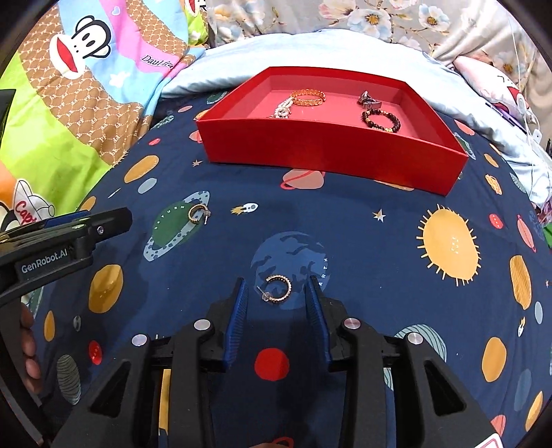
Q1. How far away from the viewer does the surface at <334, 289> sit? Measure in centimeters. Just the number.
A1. 12

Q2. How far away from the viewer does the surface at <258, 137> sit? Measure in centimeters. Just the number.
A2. 17

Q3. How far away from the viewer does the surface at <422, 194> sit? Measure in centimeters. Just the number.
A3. 16

